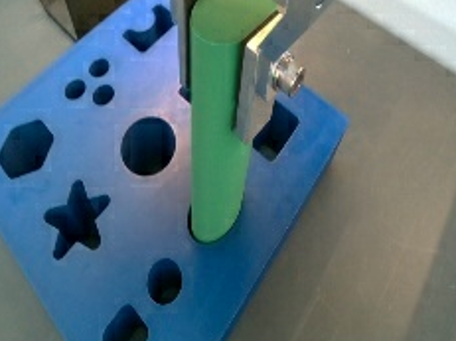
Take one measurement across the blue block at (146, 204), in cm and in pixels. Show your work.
Actual size ≈ 23.2 cm
Endpoints: (6, 105), (257, 282)
Size in the image = √((257 - 6)² + (282 - 105)²) = 307 px
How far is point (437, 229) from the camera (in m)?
0.263
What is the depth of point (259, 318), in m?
0.234
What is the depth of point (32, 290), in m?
0.245
